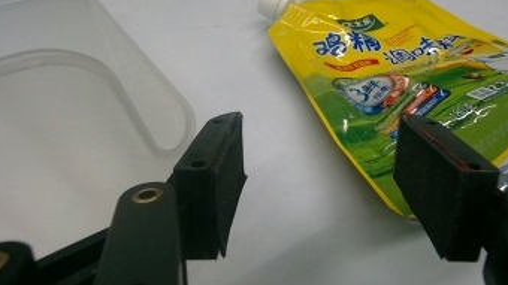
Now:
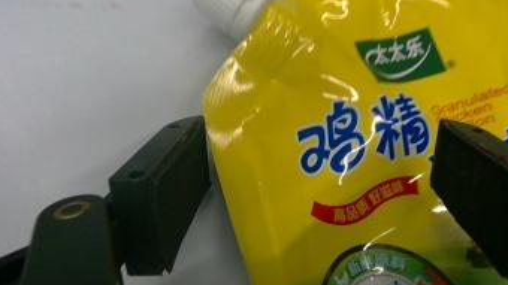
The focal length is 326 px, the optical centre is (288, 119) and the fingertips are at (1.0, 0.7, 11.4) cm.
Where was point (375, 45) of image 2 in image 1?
[346, 21]
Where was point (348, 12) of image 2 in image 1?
[330, 10]
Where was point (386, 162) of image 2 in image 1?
[359, 53]
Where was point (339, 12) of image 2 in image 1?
[326, 10]
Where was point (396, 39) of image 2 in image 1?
[357, 19]
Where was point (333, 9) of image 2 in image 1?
[323, 9]
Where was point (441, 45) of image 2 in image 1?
[380, 18]
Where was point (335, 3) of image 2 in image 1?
[323, 8]
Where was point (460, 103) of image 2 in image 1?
[395, 35]
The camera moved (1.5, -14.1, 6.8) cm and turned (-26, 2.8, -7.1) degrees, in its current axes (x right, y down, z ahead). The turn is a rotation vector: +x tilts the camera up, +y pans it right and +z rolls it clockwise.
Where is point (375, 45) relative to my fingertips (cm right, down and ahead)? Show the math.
Same point in image 1: (346, 21)
Lens distortion: small
Corrected for the turn = (346, 21) rotated by (26, -2.8, 7.1) degrees = (370, -169)
Parallax in y = -169 − 45 = -214 px
Pixels from centre = -169 − 119 = -288 px
Depth = (focal length × move down − pixels from centre × move ahead) ÷ parallax = (326 × (-14.1) − (-288) × 6.8) ÷ (-214) = (-4596.6 − (-1958.4)) ÷ (-214) = -2638.2 ÷ (-214) = 12.3 cm
Right of the camera = (x − centre x) × depth ÷ focal length = (375 − 288) × 12.3 ÷ 326 = 3.3 cm
Down from the camera = (y − centre y) × depth ÷ focal length = (45 − 119) × 12.3 ÷ 326 = -2.8 cm
Offset = (right, down, depth) − fingertips = (3.3, -2.8, 12.3) − (1.0, 0.7, 11.4) = (2.3, -3.5, 0.9) cm
Is that point where the fingertips would close? no
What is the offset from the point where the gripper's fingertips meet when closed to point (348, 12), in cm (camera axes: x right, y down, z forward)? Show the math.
Same point in image 1: (330, 10)
Lens distortion: small
Corrected for the turn = (330, 10) rotated by (26, -2.8, 7.1) degrees = (353, -191)
Parallax in y = -191 − 12 = -203 px
Pixels from centre = -191 − 119 = -310 px
Depth = (focal length × move down − pixels from centre × move ahead) ÷ parallax = (326 × (-14.1) − (-310) × 6.8) ÷ (-203) = (-4596.6 − (-2108)) ÷ (-203) = -2488.6 ÷ (-203) = 12.3 cm
Right of the camera = (x − centre x) × depth ÷ focal length = (348 − 288) × 12.3 ÷ 326 = 2.3 cm
Down from the camera = (y − centre y) × depth ÷ focal length = (12 − 119) × 12.3 ÷ 326 = -4.0 cm
Offset = (right, down, depth) − fingertips = (2.3, -4.0, 12.3) − (1.0, 0.7, 11.4) = (1.3, -4.7, 0.9) cm
Is that point where the fingertips would close? no
